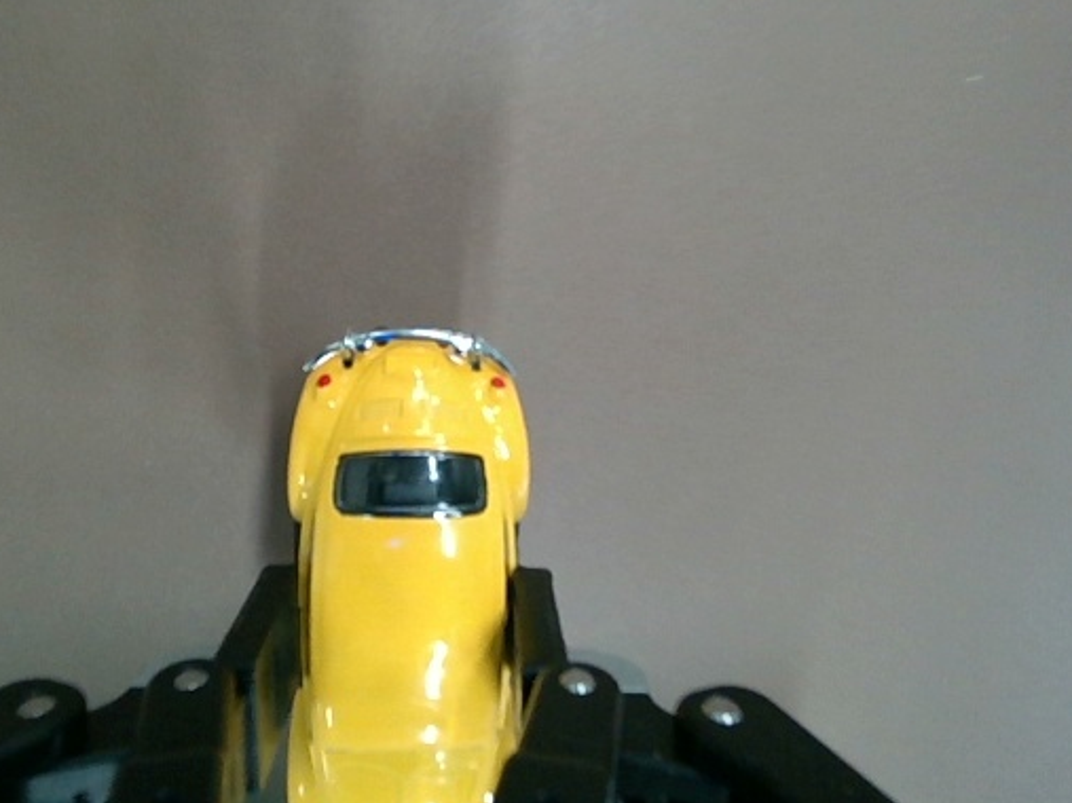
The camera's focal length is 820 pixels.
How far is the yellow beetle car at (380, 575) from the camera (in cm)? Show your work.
Actual size: about 3.7 cm
Edge pixels: (299, 575), (508, 575)
Size in the image = 508 - 299 = 209 px
Distance = focal length * actual size / size in the image = 820 * 3.7 / 209 = 14.5 cm
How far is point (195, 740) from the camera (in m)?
0.103
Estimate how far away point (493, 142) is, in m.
0.197
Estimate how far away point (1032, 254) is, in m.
0.222
